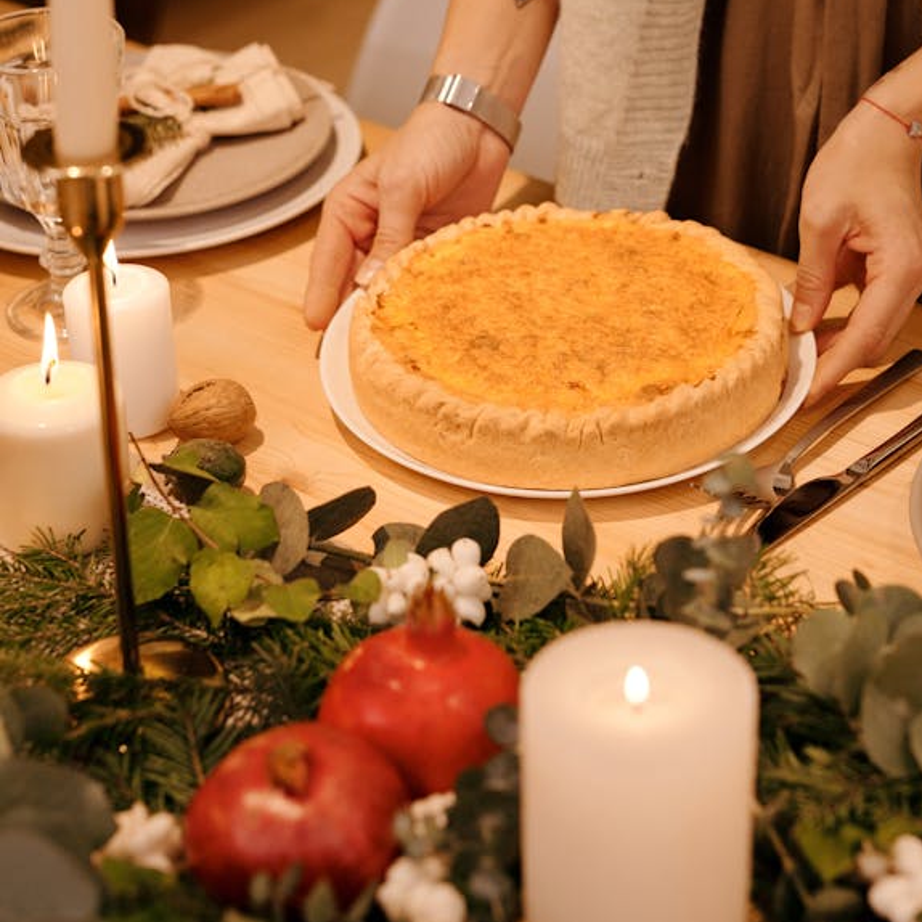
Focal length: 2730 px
<question>Has the gold candlestick holder @ (x=90, y=238) got more than 8 ft of space between it and the camera? Reply YES or NO.</question>
<answer>NO</answer>
<question>Can you tell me whether the silver knife @ (x=873, y=460) or point (x=784, y=74) is closer to the camera?</question>
<answer>The silver knife @ (x=873, y=460)</answer>
<question>I'm checking: the white dinner plate @ (x=373, y=437) further than 2.3 ft from the camera? Reply YES or NO.</question>
<answer>YES</answer>
